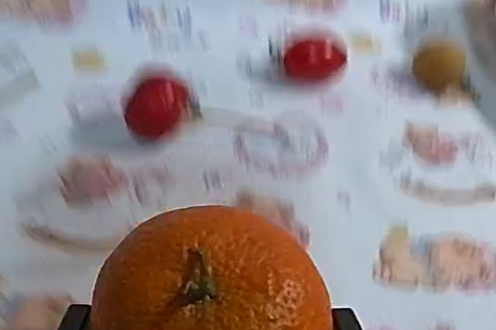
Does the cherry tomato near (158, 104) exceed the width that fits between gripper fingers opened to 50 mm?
No
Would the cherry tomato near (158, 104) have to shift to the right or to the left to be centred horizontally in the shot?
Right
